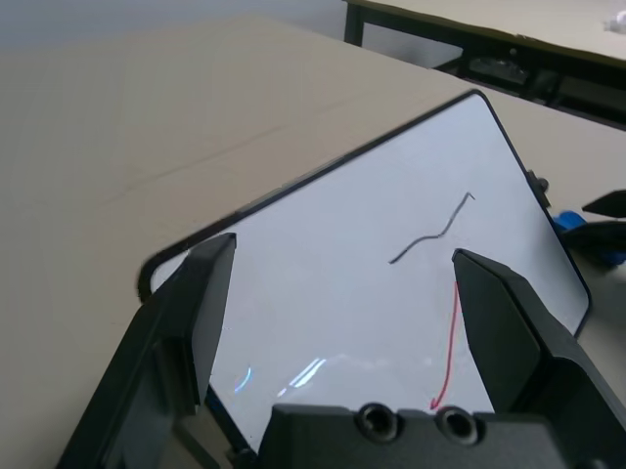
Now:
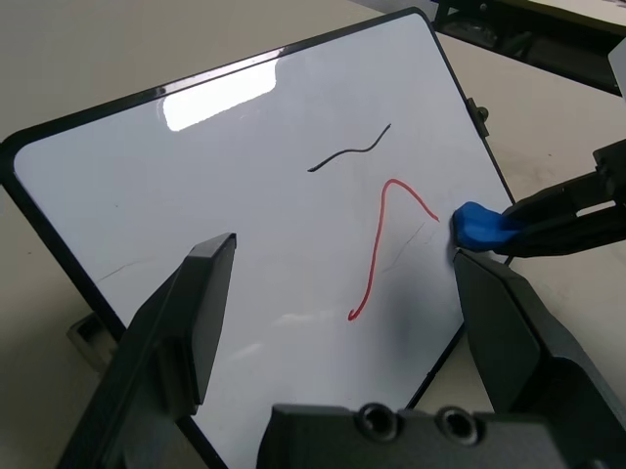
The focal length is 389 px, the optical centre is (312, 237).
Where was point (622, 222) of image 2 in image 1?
out of view
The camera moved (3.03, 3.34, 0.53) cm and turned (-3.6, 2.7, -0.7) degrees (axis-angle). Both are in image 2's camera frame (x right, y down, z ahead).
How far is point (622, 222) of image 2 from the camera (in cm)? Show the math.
Same point in image 1: out of view, so can't triangulate
Estimated depth: about 21.5 cm
